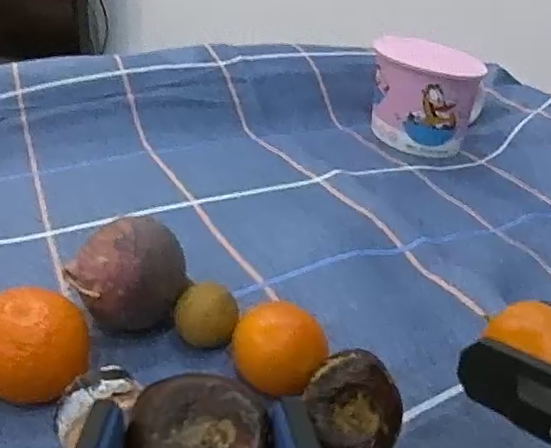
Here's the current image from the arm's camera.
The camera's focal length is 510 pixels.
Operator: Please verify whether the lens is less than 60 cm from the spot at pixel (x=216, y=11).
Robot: nope
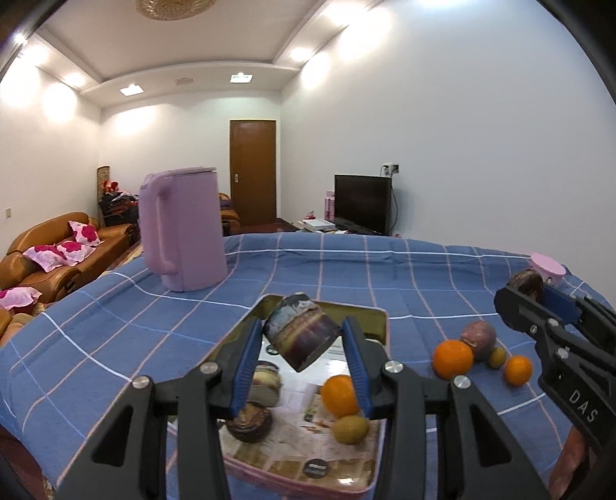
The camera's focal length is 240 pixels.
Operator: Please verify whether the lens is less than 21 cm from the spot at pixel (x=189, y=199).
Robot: nope
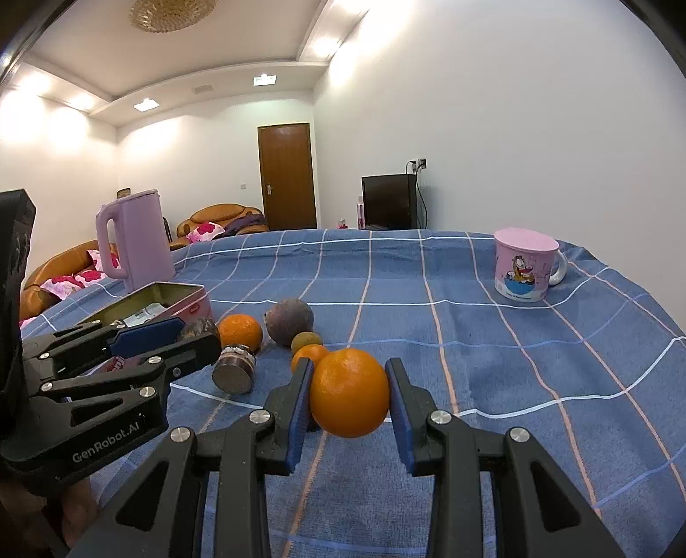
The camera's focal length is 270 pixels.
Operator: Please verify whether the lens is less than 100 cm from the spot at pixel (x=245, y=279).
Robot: yep
